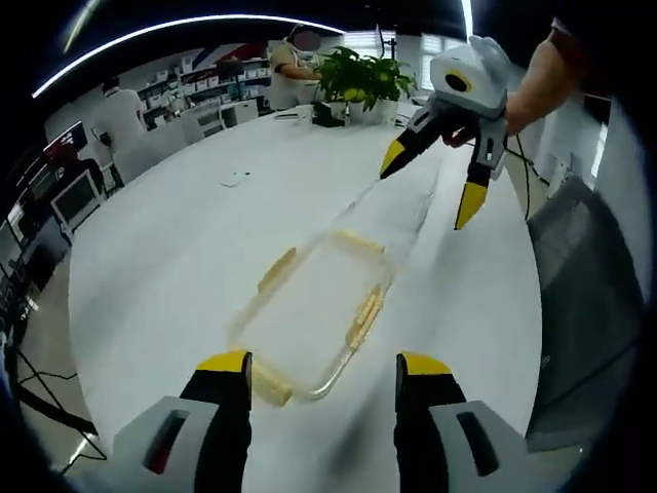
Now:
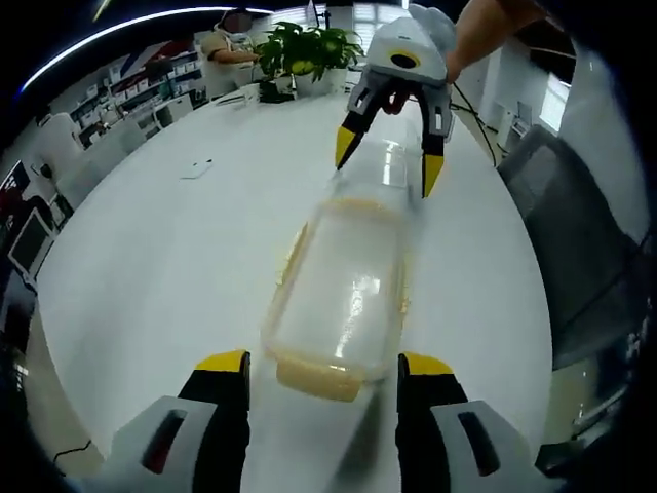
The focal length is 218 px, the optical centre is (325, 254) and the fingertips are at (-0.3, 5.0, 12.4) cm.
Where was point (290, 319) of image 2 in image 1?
[254, 327]
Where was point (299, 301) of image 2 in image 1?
[269, 313]
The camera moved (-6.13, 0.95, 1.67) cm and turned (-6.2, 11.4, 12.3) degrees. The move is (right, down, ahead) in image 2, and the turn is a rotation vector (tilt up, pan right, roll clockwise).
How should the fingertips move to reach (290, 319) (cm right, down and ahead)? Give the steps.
In image 1: (254, 327)
Lens distortion: small
Corrected for the turn = (254, 327) rotated by (6.2, -11.4, -12.3) degrees = (222, 325)
Disparity in x = 222 - 290 = -68 px
Pixels from centre = 222 - 325 = -103 px
Depth = (focal length · move right - pixels from centre · move ahead) / disparity = (218 · (-6.13) - (-103) · 1.67) / (-68) = (-1336.34 - (-172.01)) / (-68) = -1164.33 / (-68) = 17.1 cm
Right of the camera ≈ -2.9 cm
Down from the camera ≈ 5.4 cm
From the fingertips = (right, down, depth) - fingertips = (-2.9, 5.4, 17.1) - (-0.3, 5.0, 12.4) = (-2.6, 0.4, 4.7) cm
Between the fingers? no
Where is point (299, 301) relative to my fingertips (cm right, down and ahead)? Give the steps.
In image 1: (269, 313)
Lens distortion: small
Corrected for the turn = (269, 313) rotated by (6.2, -11.4, -12.3) degrees = (235, 307)
Disparity in x = 235 - 299 = -64 px
Pixels from centre = 235 - 325 = -90 px
Depth = (focal length · move right - pixels from centre · move ahead) / disparity = (218 · (-6.13) - (-90) · 1.67) / (-64) = (-1336.34 - (-150.3)) / (-64) = -1186.04 / (-64) = 18.5 cm
Right of the camera = (x - centre x) · depth / focal length = (299 - 325) · 18.5 / 218 = -2.2 cm
Down from the camera = (y - centre y) · depth / focal length = (301 - 254) · 18.5 / 218 = 4.0 cm
From the fingertips = (right, down, depth) - fingertips = (-2.2, 4.0, 18.5) - (-0.3, 5.0, 12.4) = (-1.9, -1.0, 6.1) cm
Between the fingers? no
